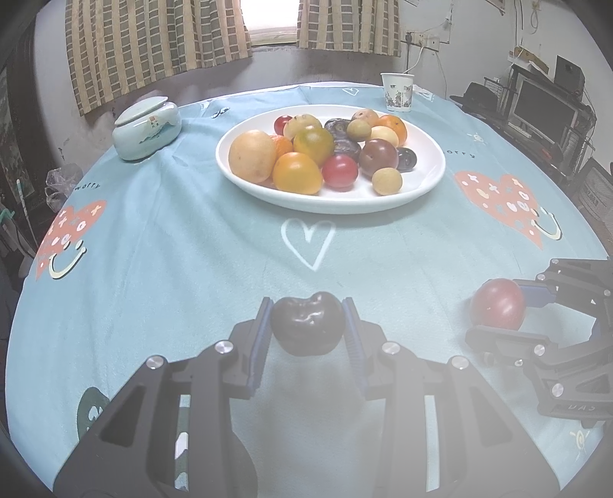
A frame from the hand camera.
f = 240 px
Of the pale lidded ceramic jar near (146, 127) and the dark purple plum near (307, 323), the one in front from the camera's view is the dark purple plum.
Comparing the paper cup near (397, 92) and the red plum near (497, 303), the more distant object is the paper cup.
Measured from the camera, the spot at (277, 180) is 18.8 cm away.
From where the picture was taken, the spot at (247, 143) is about 17.3 cm away.
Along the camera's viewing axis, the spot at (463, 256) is 16.4 cm out.
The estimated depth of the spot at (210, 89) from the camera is 82.8 cm.
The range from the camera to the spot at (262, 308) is 10.7 cm.
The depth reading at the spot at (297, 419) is 9.8 cm.
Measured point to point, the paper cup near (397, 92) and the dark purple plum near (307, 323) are 47.0 cm apart.
